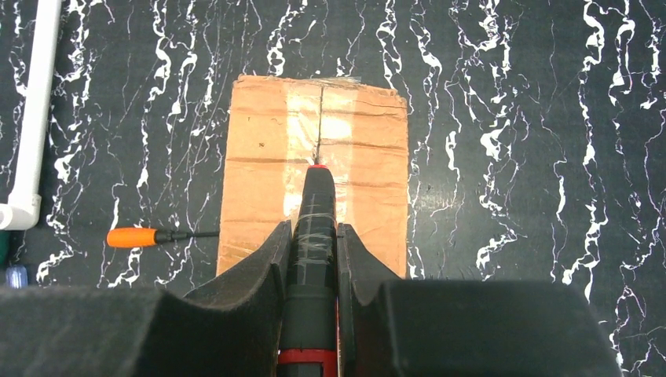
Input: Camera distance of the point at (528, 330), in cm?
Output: 3.1cm
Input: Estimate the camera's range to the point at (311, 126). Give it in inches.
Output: 9.7in
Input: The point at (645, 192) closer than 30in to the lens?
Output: yep
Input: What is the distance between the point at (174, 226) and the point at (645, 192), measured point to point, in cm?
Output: 62.1cm
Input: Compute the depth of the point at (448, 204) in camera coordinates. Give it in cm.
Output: 44.7cm
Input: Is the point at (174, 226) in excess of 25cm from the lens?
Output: yep
